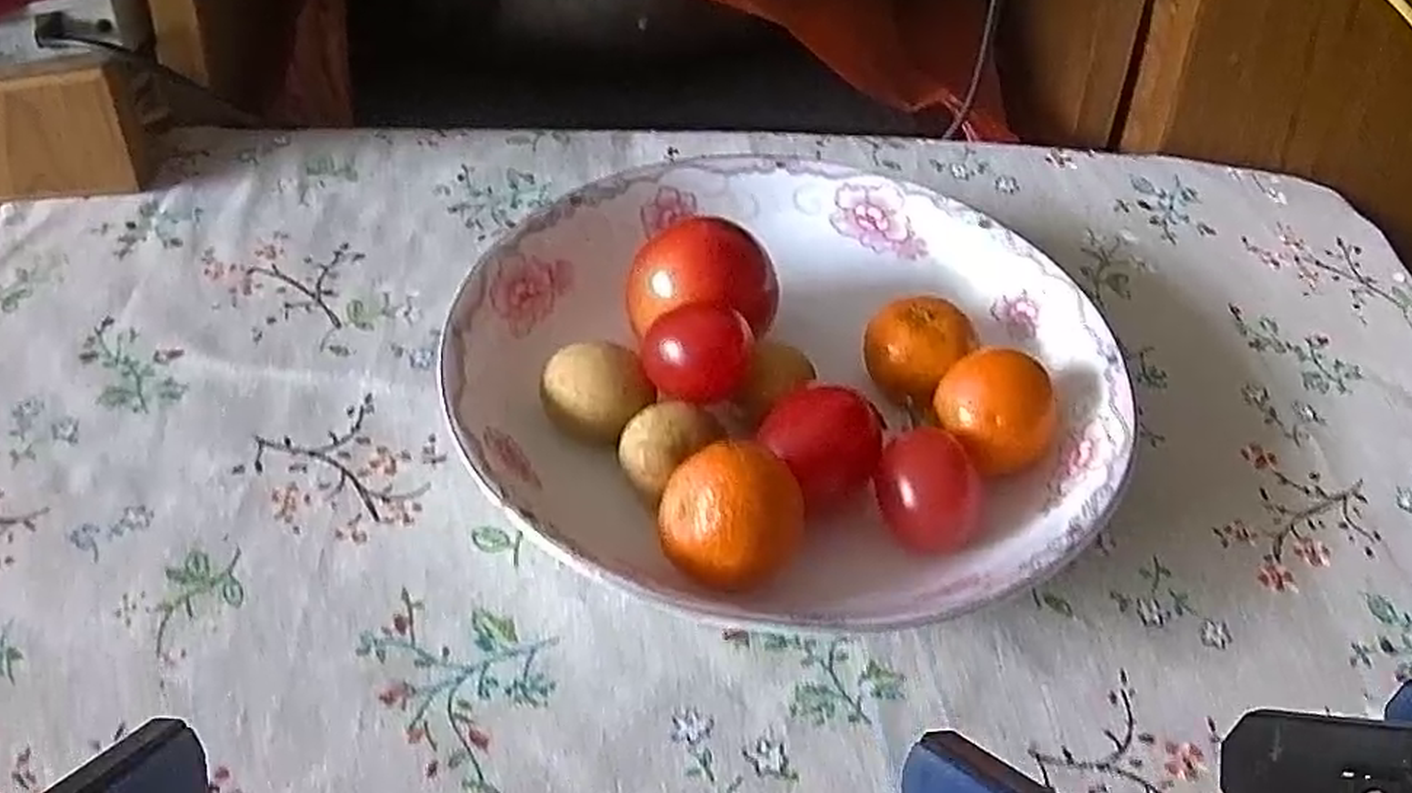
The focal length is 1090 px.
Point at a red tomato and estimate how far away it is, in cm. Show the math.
Pixel: (706, 258)
Edge pixels: (627, 279), (775, 274)
Size in pixels = √((775 - 627)² + (279 - 274)²) = 148 px
Actual size ≈ 4.0 cm
Depth = focal length · actual size / size in pixels = 1090 · 4.0 / 148 = 29.5 cm
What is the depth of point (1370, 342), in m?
0.30
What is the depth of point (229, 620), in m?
0.26
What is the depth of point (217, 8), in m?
0.40
